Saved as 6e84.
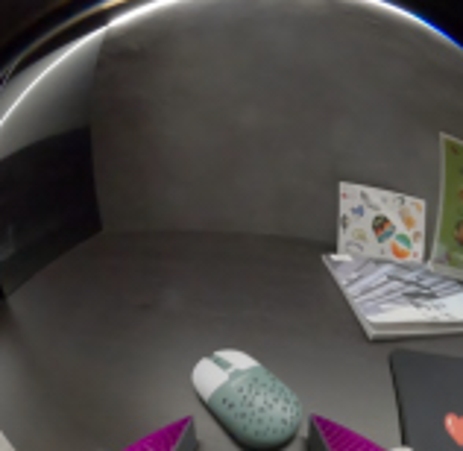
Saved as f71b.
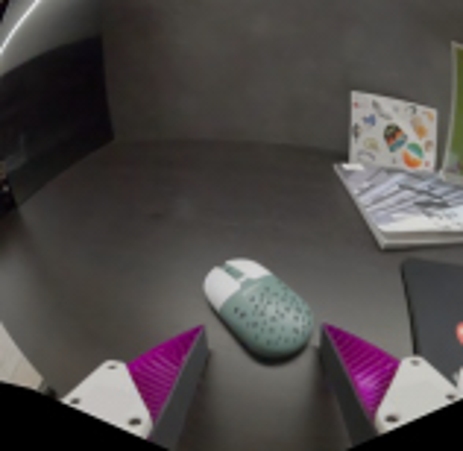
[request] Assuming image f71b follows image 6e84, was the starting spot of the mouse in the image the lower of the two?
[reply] yes
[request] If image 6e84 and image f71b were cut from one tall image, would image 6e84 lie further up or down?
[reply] up
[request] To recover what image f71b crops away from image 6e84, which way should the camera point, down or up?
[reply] up
